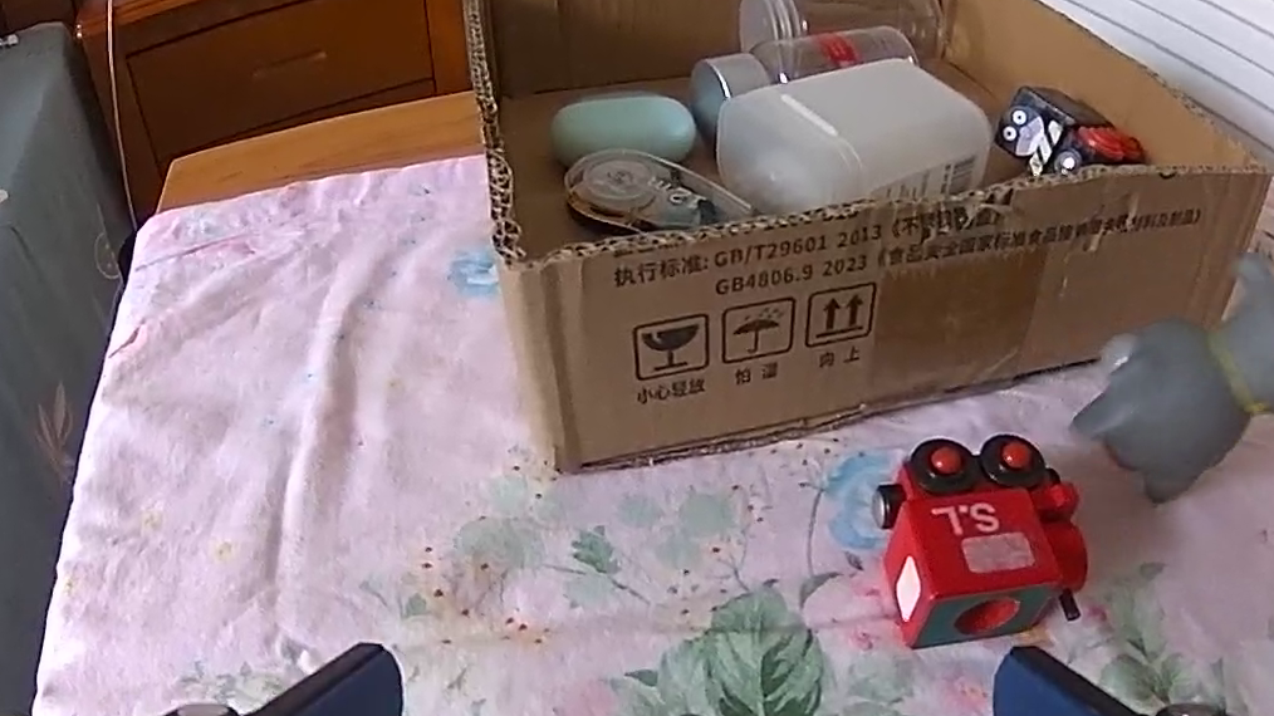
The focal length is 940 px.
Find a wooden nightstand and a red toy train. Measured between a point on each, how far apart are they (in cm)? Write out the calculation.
Wooden nightstand: pixel (328, 16), depth: about 98.0 cm
Red toy train: pixel (984, 539), depth: about 22.5 cm
Offset across the image: about 73.3 cm
Depth offset = 98.0 - 22.5 = 75.5 cm
Straight-line distance = sqrt(offset across the image^2 + depth offset^2) = sqrt(73.3^2 + 75.5^2) = 105.2 cm
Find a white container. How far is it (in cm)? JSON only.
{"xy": [866, 131], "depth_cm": 30.7}
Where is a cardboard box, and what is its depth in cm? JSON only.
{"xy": [684, 341], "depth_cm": 24.9}
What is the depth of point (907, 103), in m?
0.322
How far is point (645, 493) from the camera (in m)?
0.271
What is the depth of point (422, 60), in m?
1.089
